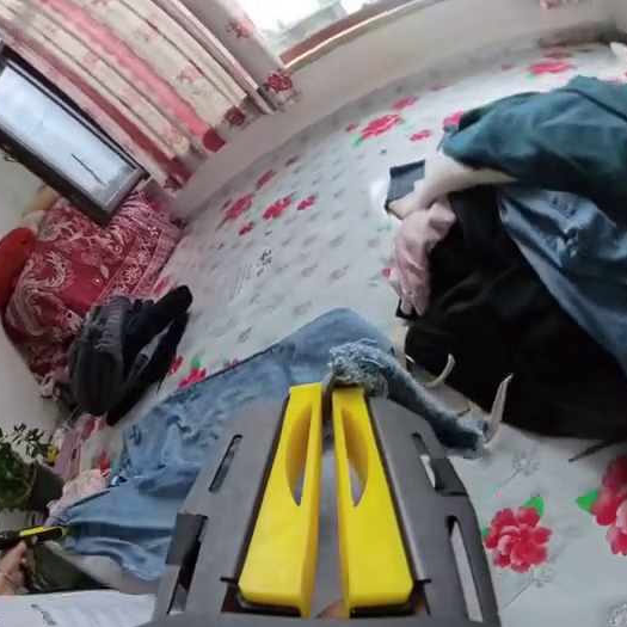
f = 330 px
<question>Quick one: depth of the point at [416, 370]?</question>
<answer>53.8cm</answer>
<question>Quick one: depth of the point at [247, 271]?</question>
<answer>120.7cm</answer>
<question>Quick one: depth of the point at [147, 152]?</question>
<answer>185.2cm</answer>
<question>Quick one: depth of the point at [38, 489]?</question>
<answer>99.2cm</answer>
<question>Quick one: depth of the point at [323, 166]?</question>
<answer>143.5cm</answer>
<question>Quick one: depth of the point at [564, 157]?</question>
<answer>34.0cm</answer>
